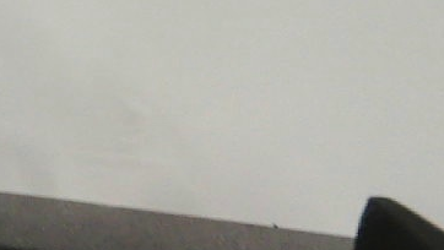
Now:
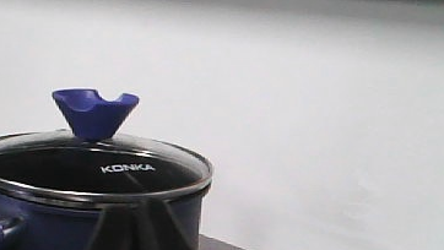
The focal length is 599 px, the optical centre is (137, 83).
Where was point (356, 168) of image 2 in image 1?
[123, 93]
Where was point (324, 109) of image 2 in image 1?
[82, 39]
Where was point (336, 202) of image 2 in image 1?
[112, 130]
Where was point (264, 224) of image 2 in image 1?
[48, 166]
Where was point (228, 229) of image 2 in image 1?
[16, 179]
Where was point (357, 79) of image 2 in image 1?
[108, 2]
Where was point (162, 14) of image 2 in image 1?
out of view
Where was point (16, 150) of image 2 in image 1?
out of view
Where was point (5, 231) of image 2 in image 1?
out of view
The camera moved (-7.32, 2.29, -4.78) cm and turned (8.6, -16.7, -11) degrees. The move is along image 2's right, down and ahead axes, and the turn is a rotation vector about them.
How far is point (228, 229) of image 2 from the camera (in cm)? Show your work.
Same point in image 1: (16, 179)
Lens distortion: small
With the camera's turn undone = (16, 179) rotated by (-8.6, 16.7, 11) degrees = (165, 263)
Shift in x = 165 - 228 = -63 px
Pixels from centre = 165 - 137 = 28 px
Depth = (focal length × move right - pixels from centre × move ahead) / shift = (599 × (-7.32) - 28 × (-4.78)) / (-63) = (-4384.68 - (-133.84)) / (-63) = -4250.84 / (-63) = 67.5 cm
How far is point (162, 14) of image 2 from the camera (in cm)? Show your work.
Same point in image 1: out of view, so can't triangulate
Estimated depth ≈ 70.1 cm
